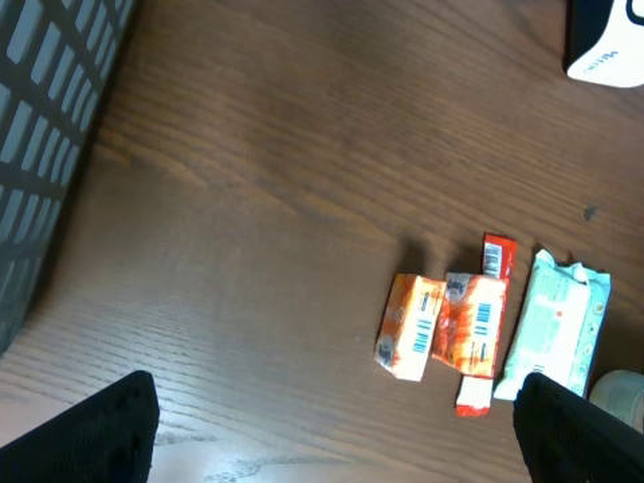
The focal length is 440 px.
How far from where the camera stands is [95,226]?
0.32m

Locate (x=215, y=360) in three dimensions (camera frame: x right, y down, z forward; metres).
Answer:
(-0.081, 0.091, 0.335)

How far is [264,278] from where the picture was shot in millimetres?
344

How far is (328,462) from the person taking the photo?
1.146ft

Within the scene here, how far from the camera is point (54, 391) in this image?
0.31 m

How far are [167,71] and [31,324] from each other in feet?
0.69

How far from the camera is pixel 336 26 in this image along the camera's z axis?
361 millimetres

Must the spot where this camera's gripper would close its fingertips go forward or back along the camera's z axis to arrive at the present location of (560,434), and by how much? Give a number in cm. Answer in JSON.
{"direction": "back", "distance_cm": 1.9}

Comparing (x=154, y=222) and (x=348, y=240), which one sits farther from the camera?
(x=348, y=240)

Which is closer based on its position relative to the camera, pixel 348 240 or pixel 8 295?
pixel 8 295

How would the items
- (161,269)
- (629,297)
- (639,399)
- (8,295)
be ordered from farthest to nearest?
(629,297) > (639,399) > (161,269) > (8,295)

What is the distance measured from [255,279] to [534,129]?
0.29 metres

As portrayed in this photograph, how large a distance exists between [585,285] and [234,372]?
1.016 ft

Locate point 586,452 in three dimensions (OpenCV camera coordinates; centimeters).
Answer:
(4.3, 3.4, 6.9)

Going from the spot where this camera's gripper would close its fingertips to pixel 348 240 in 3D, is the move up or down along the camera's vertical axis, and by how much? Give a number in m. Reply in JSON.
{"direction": "up", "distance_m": 0.034}

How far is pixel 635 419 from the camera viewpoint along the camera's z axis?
345 millimetres

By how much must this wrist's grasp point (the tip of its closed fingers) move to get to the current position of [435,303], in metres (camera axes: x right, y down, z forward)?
(0.081, 0.011, 0.219)

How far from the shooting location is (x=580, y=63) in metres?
0.38

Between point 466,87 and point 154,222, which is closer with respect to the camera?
point 154,222

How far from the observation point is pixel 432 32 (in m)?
0.38

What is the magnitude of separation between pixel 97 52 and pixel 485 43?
12.42 inches

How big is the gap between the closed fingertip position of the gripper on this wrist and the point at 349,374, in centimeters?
27.1

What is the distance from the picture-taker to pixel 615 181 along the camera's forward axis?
1.346ft

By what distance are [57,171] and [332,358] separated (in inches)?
9.14

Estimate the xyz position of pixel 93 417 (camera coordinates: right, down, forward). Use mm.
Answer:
(-38, 29, 73)

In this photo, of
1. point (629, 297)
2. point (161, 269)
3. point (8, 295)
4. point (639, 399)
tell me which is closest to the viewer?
point (8, 295)

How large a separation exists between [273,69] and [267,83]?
0.043 ft
